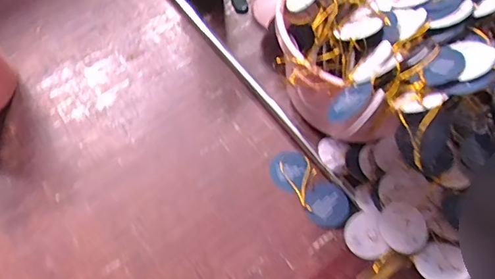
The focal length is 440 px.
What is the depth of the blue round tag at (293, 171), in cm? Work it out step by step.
Edge pixels: (288, 151), (288, 192)
True span ≈ 5.2 cm
Apparent span = 192 - 151 = 41 px
Distance from the camera = focal length × true span / apparent span = 440 × 5.2 / 41 = 55.8 cm
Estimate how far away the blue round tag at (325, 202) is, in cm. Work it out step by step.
Edge pixels: (328, 181), (328, 228)
True span ≈ 5.6 cm
Apparent span = 228 - 181 = 47 px
Distance from the camera = focal length × true span / apparent span = 440 × 5.6 / 47 = 52.4 cm
